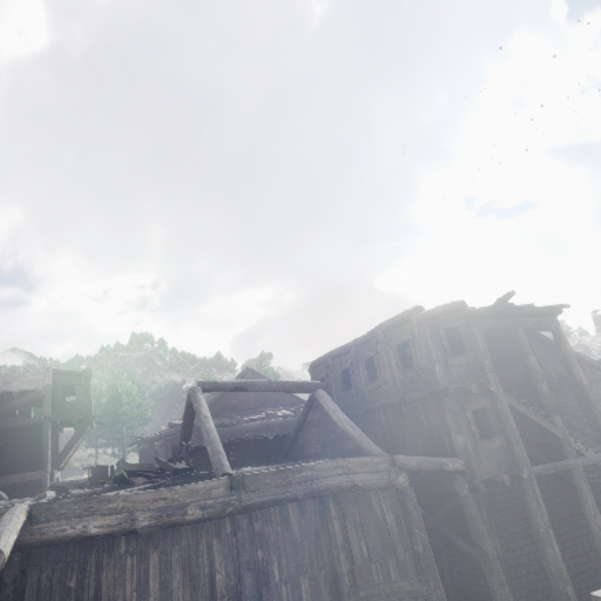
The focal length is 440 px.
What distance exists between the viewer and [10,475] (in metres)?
22.2

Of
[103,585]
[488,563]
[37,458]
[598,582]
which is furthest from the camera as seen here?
[37,458]

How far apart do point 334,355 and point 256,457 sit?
5.77 metres

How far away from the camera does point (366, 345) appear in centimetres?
1904

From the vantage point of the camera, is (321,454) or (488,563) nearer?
(488,563)

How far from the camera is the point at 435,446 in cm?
1541

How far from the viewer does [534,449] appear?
18.3 metres

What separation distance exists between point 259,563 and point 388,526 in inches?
141

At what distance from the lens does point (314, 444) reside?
1749 cm

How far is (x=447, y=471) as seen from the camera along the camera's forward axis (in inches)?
531

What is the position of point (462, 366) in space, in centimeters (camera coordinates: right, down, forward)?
(564, 232, 1604)

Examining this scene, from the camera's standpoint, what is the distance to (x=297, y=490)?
38.1 ft

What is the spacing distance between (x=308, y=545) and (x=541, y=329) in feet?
41.2

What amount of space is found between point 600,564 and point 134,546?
1723 centimetres

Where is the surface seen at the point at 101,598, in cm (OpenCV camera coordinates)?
(-415, 617, 933)

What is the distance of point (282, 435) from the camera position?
63.6ft

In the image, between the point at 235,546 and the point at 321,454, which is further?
the point at 321,454

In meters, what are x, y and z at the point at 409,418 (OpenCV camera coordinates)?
(3.88, 4.29, 16.59)

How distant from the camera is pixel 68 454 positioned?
2571 centimetres

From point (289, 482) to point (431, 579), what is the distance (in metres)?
4.40

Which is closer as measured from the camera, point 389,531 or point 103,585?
point 103,585

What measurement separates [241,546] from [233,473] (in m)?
1.72

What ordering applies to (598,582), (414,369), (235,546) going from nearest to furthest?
(235,546), (414,369), (598,582)
